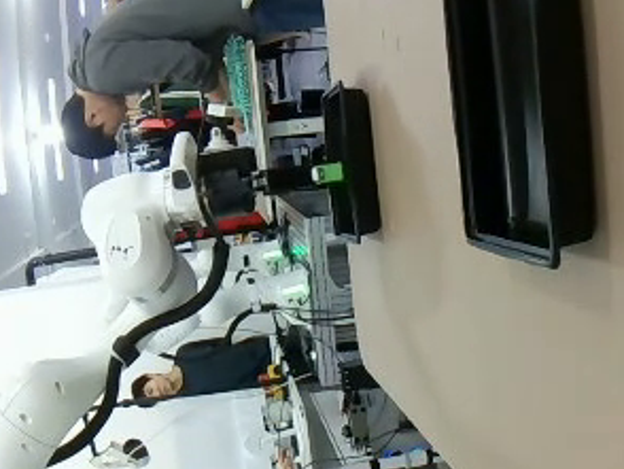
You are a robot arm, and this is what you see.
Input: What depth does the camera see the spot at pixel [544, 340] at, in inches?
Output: Somewhere near 18.3 in.
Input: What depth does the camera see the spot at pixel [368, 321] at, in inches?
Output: Somewhere near 40.3 in.
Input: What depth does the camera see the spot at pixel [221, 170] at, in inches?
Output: Somewhere near 38.6 in.
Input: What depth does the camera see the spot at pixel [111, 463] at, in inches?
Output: Somewhere near 116.6 in.
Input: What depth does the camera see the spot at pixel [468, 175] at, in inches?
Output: Somewhere near 19.6 in.
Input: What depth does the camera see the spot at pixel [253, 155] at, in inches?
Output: Somewhere near 39.4 in.
